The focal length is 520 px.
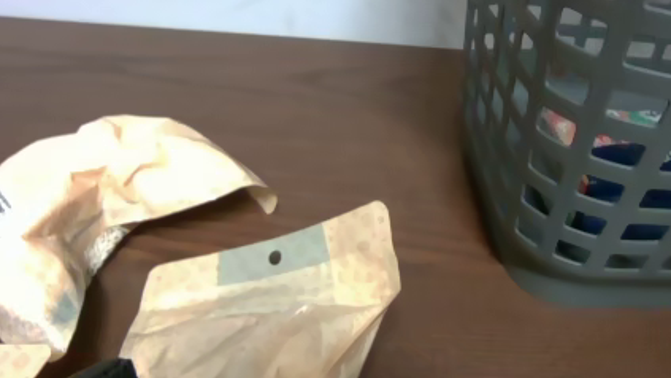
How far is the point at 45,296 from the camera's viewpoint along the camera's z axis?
9.62 inches

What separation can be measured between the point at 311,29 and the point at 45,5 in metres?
0.287

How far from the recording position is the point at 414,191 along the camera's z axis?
380 millimetres

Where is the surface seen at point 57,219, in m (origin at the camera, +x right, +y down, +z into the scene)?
(-0.140, 0.016, 0.274)

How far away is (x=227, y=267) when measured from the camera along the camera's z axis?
0.291m

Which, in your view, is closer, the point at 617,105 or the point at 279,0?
the point at 617,105

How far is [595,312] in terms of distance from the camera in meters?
0.292

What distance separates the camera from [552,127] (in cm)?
23.3

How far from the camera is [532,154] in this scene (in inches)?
9.57

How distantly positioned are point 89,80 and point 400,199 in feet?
1.032

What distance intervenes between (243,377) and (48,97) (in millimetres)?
369

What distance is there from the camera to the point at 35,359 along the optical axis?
206 millimetres

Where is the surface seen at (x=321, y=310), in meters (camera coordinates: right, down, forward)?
(-0.006, 0.056, 0.238)

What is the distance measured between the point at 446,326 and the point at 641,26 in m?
0.182

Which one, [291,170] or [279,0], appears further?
[279,0]

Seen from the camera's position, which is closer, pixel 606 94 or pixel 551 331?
pixel 606 94

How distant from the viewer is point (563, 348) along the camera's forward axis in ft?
0.897

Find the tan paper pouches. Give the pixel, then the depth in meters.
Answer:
(256, 335), 0.221 meters
